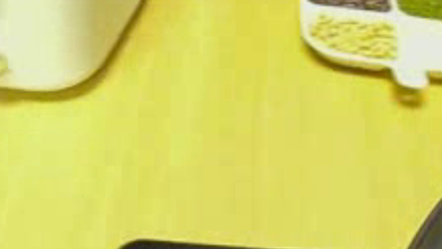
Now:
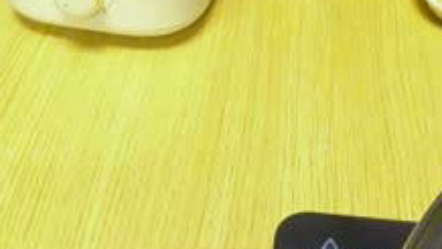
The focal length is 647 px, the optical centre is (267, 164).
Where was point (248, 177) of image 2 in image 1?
[132, 212]
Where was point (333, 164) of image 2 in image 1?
[205, 199]
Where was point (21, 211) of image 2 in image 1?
out of view
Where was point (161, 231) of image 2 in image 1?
out of view
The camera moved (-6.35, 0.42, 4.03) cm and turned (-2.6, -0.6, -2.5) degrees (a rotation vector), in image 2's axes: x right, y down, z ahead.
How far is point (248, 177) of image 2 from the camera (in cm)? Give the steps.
Match in image 1: (132, 212)
Lens distortion: too large to triangulate
Estimated depth ≈ 30.7 cm
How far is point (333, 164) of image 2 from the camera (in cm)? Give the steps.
Match in image 1: (205, 199)
Lens distortion: too large to triangulate
Estimated depth ≈ 31.7 cm
